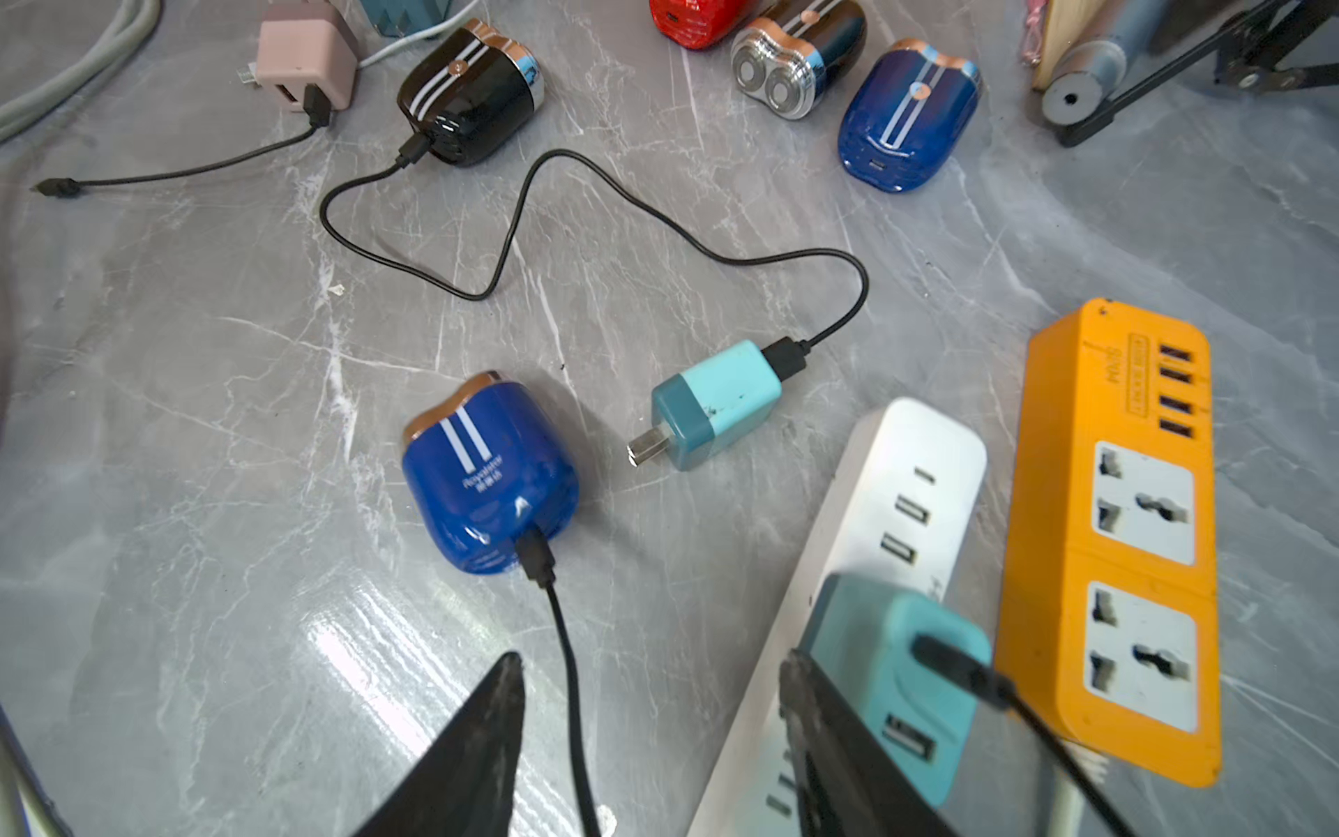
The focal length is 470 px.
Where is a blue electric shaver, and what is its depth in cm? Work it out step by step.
Position in the image: (913, 106)
Endpoints: (860, 88), (955, 143)
Apparent span = sqrt((955 - 860)**2 + (143 - 88)**2) = 110 px
Physical span ~ 5.3 cm
Distance from the camera = focal length * physical span / apparent span = 470 * 5.3 / 110 = 22.6 cm
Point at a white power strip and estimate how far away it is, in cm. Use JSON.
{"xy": [890, 527], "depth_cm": 16.2}
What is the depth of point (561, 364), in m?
0.223
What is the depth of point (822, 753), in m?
0.078
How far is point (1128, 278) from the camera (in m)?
0.234
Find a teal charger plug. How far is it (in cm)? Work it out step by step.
Position in the image: (718, 399)
Endpoints: (628, 456), (805, 345)
Apparent span = sqrt((805 - 628)**2 + (456 - 345)**2) = 209 px
Physical span ~ 8.2 cm
Distance from the camera = focal length * physical span / apparent span = 470 * 8.2 / 209 = 18.4 cm
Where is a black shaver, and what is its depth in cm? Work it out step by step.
Position in the image: (471, 94)
Endpoints: (426, 135), (522, 45)
Apparent span = sqrt((522 - 426)**2 + (135 - 45)**2) = 132 px
Physical span ~ 6.8 cm
Distance from the camera = focal length * physical span / apparent span = 470 * 6.8 / 132 = 24.2 cm
